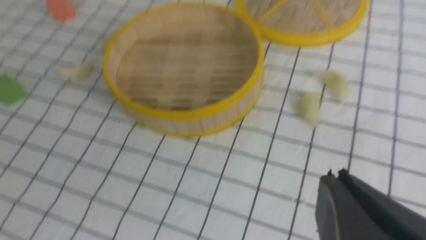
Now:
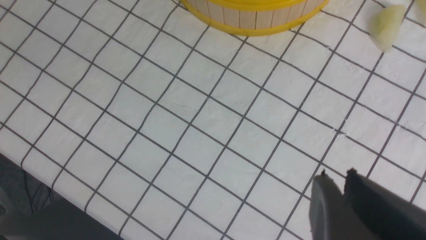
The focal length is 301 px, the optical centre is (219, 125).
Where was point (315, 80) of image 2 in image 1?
[265, 160]
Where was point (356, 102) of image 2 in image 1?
[306, 172]
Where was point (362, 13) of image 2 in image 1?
[287, 102]
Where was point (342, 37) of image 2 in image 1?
[277, 123]
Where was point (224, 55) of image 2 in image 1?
[182, 156]
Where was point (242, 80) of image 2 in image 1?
[202, 175]
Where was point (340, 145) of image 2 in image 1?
[302, 215]
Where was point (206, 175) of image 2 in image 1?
out of view
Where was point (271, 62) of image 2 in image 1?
[223, 154]
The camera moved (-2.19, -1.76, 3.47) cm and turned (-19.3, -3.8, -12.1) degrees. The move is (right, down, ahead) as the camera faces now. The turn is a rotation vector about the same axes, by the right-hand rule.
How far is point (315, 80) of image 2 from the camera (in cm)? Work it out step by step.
In image 1: (265, 160)
Lens distortion: small
With the camera's turn undone = (265, 160) rotated by (19.3, 3.8, 12.1) degrees = (289, 69)
Disparity in x = 289 − 315 = -26 px
Pixels from centre = 289 − 219 = 70 px
Depth = (focal length × move right − pixels from centre × move ahead) / disparity = (301 × (-2.19) − 70 × 3.47) / (-26) = (-659.19 − 242.9) / (-26) = -902.09 / (-26) = 34.7 cm
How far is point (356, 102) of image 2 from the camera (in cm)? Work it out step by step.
In image 1: (306, 172)
Lens distortion: small
With the camera's turn undone = (306, 172) rotated by (19.3, 3.8, 12.1) degrees = (326, 90)
Disparity in x = 326 − 356 = -30 px
Pixels from centre = 326 − 219 = 107 px
Depth = (focal length × move right − pixels from centre × move ahead) / disparity = (301 × (-2.19) − 107 × 3.47) / (-30) = (-659.19 − 371.29) / (-30) = -1030.48 / (-30) = 34.3 cm
